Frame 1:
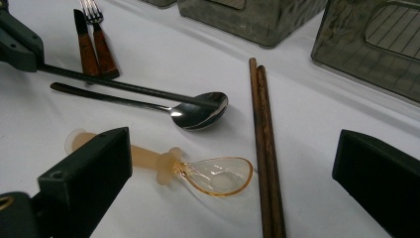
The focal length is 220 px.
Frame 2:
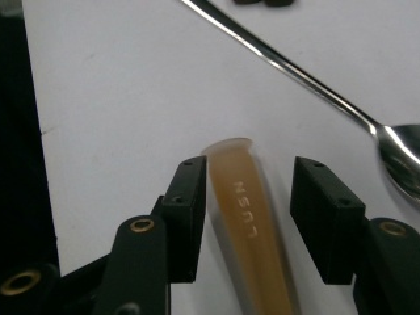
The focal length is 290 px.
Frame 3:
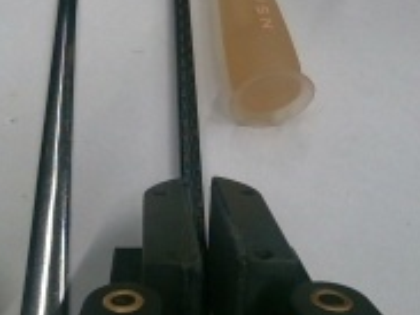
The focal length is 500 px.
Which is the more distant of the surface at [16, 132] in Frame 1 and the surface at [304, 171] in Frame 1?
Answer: surface at [16, 132] in Frame 1
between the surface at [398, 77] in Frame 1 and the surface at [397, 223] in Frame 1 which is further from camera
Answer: surface at [398, 77] in Frame 1
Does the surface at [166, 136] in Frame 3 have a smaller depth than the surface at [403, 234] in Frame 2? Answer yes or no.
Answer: no
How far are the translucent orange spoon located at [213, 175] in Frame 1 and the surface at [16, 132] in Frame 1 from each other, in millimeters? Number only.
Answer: 175
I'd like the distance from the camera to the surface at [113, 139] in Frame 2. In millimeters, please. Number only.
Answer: 130
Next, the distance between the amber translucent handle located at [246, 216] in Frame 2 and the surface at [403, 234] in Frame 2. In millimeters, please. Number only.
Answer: 41
